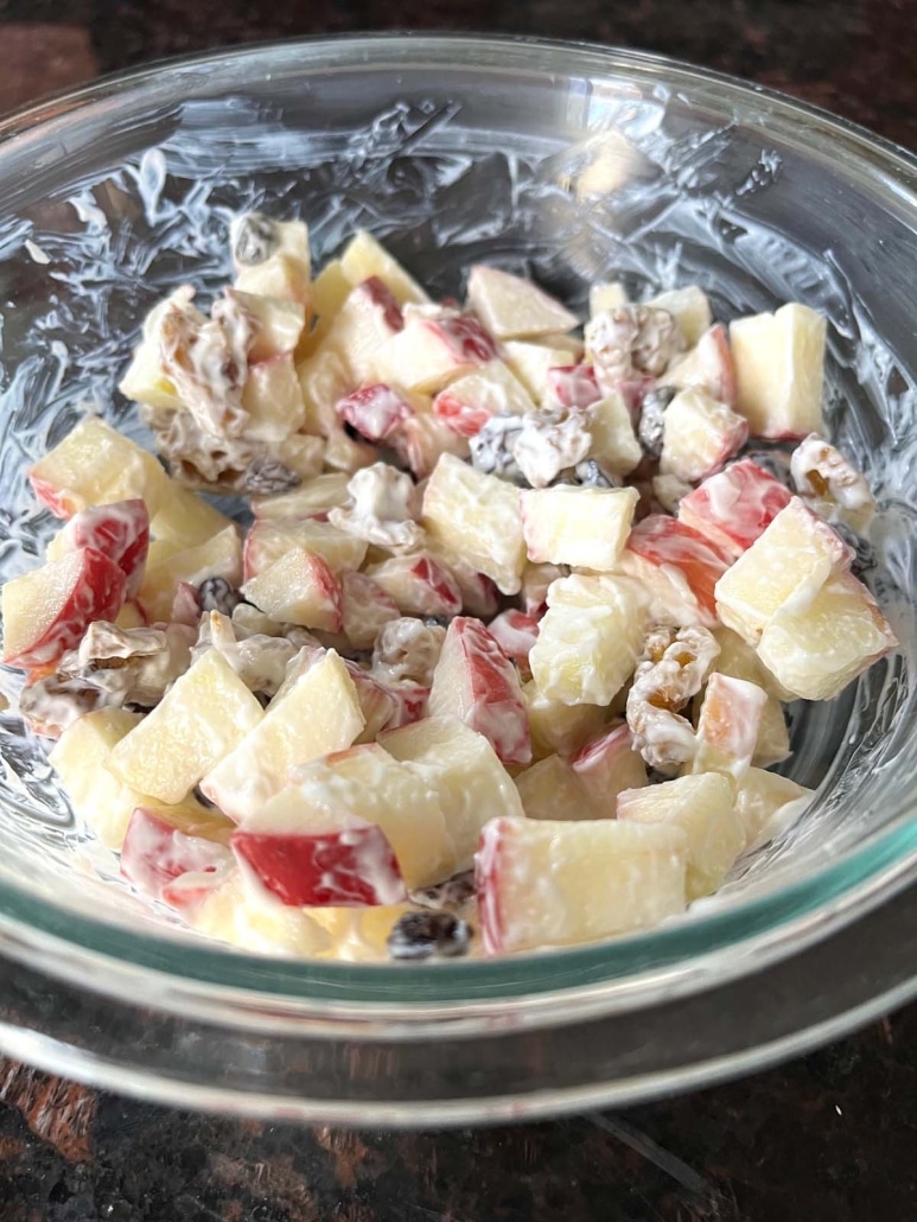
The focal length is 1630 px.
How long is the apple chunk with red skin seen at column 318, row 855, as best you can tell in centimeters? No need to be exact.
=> Around 2 cm long.
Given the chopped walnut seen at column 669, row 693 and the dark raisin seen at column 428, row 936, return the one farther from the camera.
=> The chopped walnut lies farther out.
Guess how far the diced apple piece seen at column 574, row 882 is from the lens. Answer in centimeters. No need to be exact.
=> It's 20 cm away.
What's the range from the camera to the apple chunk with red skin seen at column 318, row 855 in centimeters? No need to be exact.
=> 20 cm from the camera.
